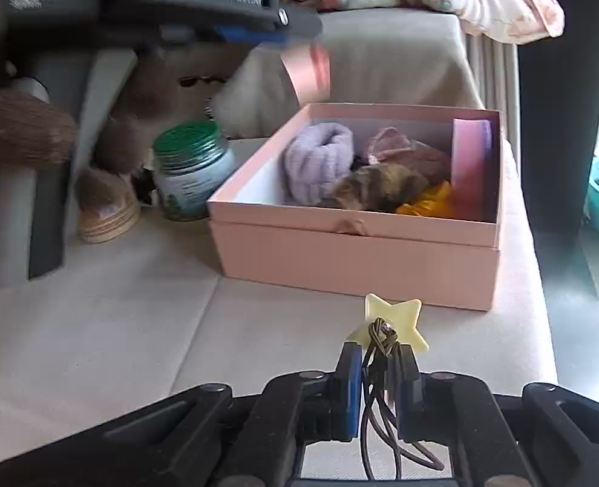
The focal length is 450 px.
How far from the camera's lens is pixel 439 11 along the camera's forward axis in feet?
1.78

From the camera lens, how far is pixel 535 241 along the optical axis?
44.33 inches

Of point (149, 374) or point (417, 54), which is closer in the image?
point (149, 374)

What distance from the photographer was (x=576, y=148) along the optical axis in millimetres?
949

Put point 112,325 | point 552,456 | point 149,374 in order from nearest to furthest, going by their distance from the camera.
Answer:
1. point 552,456
2. point 149,374
3. point 112,325

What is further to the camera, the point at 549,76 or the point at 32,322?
the point at 549,76

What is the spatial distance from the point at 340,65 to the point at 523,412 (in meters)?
0.47

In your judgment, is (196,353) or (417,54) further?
(417,54)

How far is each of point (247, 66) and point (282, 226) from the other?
29.7cm

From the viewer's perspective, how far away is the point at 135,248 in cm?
40.8

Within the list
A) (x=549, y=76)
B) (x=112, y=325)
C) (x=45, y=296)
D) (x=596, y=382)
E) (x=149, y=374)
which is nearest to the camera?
(x=149, y=374)

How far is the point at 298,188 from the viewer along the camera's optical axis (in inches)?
15.53

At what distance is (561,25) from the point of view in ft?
2.00

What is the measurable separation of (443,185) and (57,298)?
0.34 meters

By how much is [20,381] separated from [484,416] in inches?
13.42

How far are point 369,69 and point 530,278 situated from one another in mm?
294

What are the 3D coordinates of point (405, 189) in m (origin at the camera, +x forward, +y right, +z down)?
(0.341, 0.081, -0.042)

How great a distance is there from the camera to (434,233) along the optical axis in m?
0.26

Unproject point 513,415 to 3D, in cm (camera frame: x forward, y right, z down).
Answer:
(7.5, 4.0, 3.4)

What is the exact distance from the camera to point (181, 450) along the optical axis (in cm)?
6.5

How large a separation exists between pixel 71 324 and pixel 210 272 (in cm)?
12.8

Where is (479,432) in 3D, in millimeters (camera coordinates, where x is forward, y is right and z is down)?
(65, 29, 31)

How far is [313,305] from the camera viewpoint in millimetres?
310
